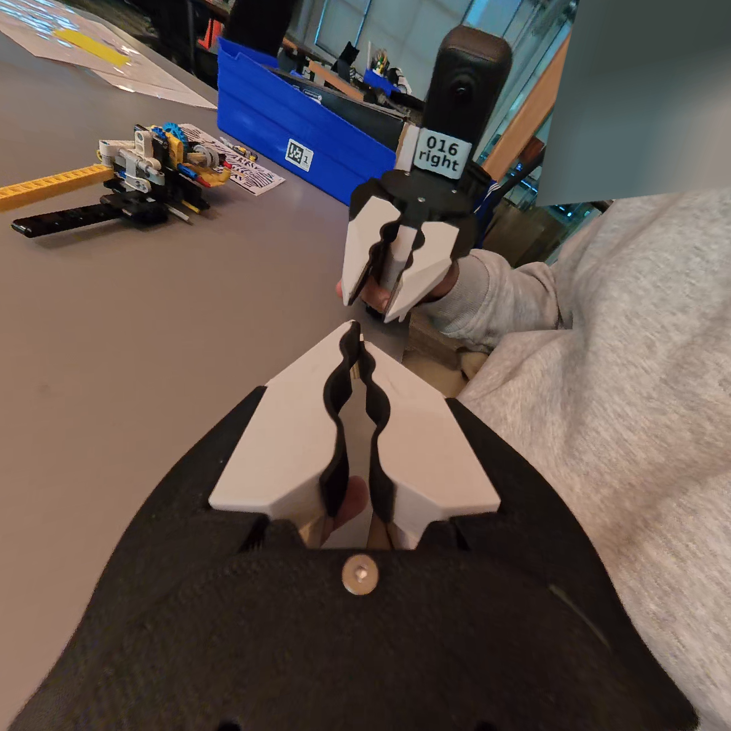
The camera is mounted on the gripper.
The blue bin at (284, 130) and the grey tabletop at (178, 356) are 44.6 centimeters apart.
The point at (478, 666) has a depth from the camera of 4.1 centimeters.
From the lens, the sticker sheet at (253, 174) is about 42.5 centimeters away.
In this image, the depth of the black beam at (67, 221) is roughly 19.8 centimeters.
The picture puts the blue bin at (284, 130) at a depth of 46.3 centimeters.
